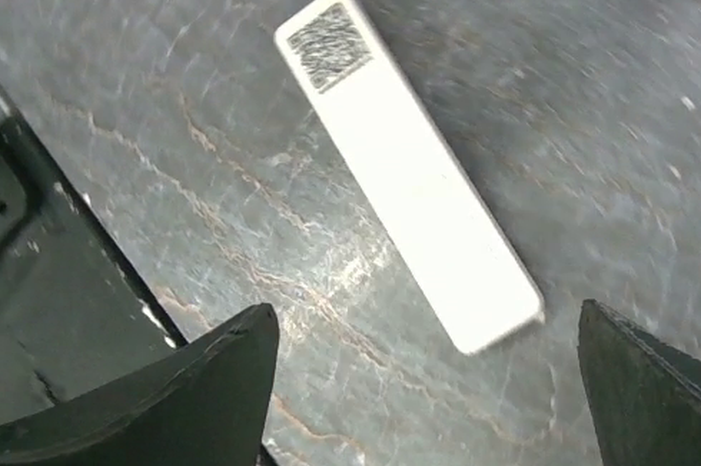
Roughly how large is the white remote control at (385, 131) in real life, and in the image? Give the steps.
Actual size ≈ 14.8 cm
Edges: (309, 5), (506, 334)
Apparent size = √((506 - 309)² + (334 - 5)²) = 383 px
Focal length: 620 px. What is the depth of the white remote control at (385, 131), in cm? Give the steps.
Depth = focal length × actual size / apparent size = 620 × 14.8 / 383 = 24.0 cm
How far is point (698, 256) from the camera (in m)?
0.23
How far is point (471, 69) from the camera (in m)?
0.25
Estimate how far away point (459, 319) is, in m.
0.22
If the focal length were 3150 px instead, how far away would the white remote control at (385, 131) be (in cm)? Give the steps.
Depth = focal length × actual size / apparent size = 3150 × 14.8 / 383 = 121.7 cm
